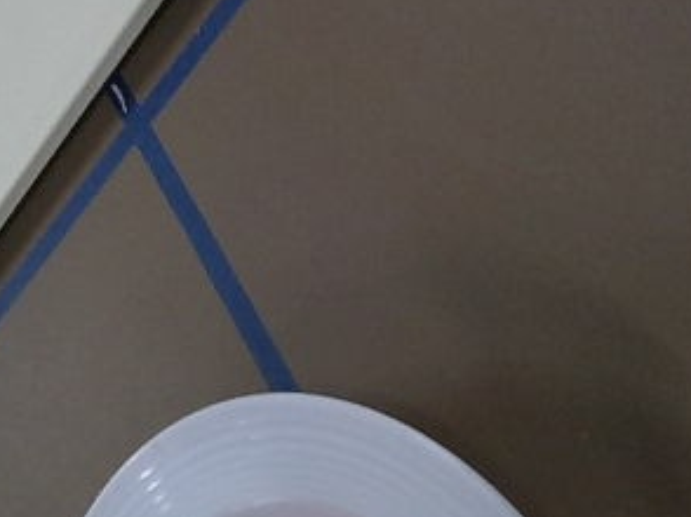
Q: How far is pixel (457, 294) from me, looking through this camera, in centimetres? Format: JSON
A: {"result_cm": 31.3}
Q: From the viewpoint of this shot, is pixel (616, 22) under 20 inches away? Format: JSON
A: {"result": true}
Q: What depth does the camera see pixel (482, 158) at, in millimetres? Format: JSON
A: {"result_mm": 312}
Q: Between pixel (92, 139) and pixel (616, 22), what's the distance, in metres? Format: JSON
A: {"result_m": 0.218}
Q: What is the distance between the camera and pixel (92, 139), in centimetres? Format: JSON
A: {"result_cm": 42.4}
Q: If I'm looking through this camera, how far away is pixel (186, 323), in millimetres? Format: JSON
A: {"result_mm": 381}
